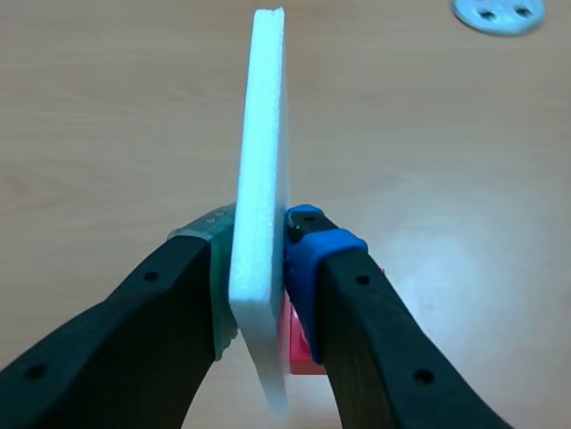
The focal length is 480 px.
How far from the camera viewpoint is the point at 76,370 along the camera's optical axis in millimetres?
65

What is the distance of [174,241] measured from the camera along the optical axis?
0.331 ft

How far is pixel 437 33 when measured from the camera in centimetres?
39.8

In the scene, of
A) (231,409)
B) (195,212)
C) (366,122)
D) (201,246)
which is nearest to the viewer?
(201,246)

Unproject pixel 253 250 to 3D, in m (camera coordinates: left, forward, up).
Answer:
(0.006, 0.087, -0.006)

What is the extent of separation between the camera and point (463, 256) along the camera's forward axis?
0.279 m

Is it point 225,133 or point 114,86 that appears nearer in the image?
point 225,133

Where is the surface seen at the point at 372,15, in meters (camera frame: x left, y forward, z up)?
(-0.077, 0.418, 0.176)

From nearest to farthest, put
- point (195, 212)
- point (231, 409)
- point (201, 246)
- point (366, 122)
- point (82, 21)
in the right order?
point (201, 246) → point (231, 409) → point (195, 212) → point (366, 122) → point (82, 21)

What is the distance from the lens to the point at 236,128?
1.156ft

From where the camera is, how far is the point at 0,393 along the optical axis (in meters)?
0.061

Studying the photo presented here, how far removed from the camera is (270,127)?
3.88 inches

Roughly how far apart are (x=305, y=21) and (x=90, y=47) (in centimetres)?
18.6

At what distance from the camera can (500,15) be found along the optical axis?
401 millimetres

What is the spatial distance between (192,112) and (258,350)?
28.9cm

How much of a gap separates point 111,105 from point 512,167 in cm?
29.7

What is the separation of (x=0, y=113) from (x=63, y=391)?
38.5cm

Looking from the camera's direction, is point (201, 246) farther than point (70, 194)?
No

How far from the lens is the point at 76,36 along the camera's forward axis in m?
0.429

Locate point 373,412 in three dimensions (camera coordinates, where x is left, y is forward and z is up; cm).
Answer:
(-1.2, 6.6, -2.8)

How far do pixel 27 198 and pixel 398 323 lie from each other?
0.320 meters
